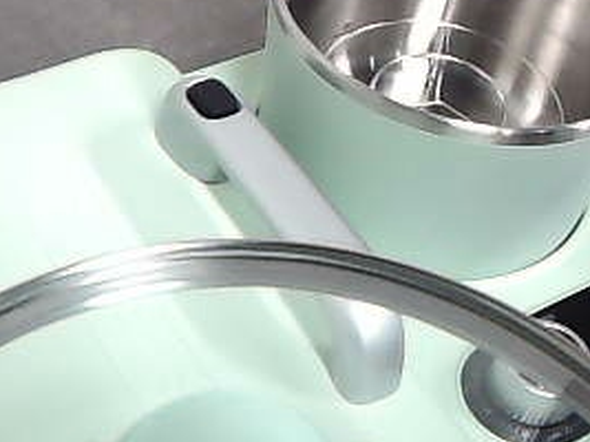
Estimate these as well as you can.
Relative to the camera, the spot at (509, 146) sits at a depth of 36 cm.
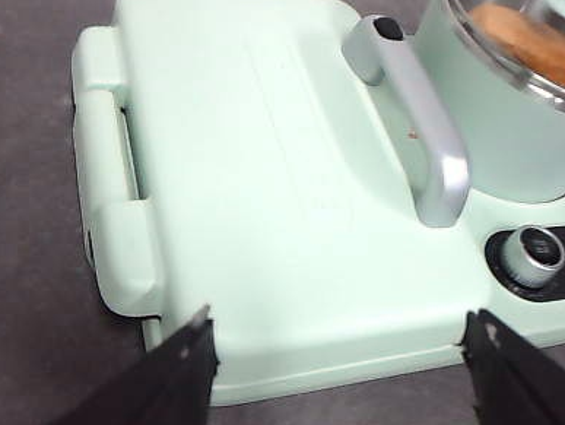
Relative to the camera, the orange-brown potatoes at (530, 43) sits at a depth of 39 cm.
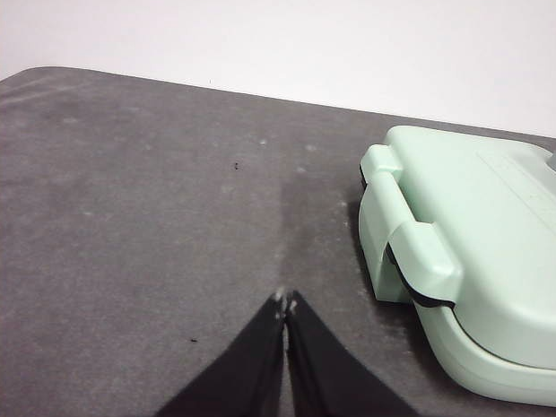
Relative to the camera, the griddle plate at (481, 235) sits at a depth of 24 cm.
